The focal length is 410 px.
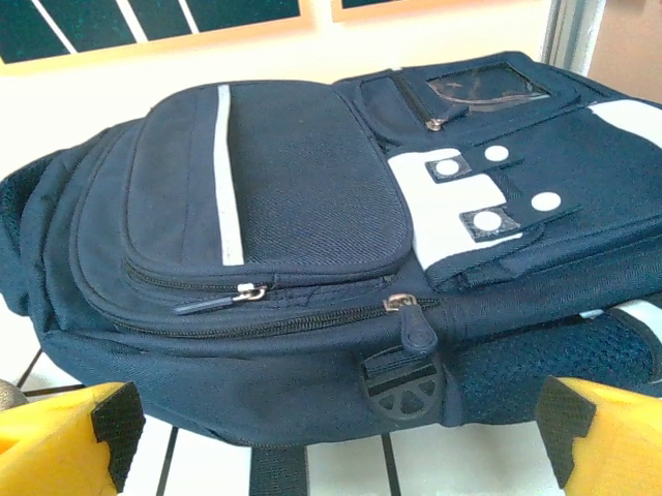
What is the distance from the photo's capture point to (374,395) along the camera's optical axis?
0.166m

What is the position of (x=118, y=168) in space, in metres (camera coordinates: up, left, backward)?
(0.055, 0.139, -0.266)

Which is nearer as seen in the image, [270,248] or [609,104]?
[270,248]

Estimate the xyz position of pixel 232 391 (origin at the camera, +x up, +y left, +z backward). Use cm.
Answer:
(-5.6, 4.0, -16.5)

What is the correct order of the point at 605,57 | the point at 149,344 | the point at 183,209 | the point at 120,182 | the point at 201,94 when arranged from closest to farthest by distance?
the point at 149,344
the point at 183,209
the point at 120,182
the point at 201,94
the point at 605,57

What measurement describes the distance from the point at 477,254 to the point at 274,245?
0.100m

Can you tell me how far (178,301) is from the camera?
7.41 inches

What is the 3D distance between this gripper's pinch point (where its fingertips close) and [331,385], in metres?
0.081

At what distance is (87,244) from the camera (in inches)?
8.54

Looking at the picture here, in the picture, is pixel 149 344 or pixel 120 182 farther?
pixel 120 182

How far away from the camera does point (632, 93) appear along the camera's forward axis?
1.189 feet

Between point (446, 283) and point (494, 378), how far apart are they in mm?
48

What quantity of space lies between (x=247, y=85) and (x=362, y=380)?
280mm

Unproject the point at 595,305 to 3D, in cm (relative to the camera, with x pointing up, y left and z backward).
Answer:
(-2.4, -11.9, -18.2)

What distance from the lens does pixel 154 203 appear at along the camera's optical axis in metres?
0.216

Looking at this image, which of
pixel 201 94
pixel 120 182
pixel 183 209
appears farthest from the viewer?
pixel 201 94

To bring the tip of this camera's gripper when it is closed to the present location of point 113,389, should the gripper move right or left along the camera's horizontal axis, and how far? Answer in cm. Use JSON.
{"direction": "left", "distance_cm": 4.8}

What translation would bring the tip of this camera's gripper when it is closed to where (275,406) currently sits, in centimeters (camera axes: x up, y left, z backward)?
(-2.9, 2.5, -7.4)

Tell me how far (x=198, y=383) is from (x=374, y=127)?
22.8 cm

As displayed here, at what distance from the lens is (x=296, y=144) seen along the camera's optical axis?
27.1 cm

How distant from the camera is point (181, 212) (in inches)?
8.20

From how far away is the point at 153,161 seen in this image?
24.6cm

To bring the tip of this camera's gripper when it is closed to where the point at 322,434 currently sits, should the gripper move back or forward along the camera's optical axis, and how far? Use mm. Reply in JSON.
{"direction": "forward", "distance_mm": 73}

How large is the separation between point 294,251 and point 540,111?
0.225 metres

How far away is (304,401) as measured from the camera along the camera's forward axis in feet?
0.552

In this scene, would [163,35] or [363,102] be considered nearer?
[363,102]

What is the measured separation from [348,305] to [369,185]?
85 millimetres
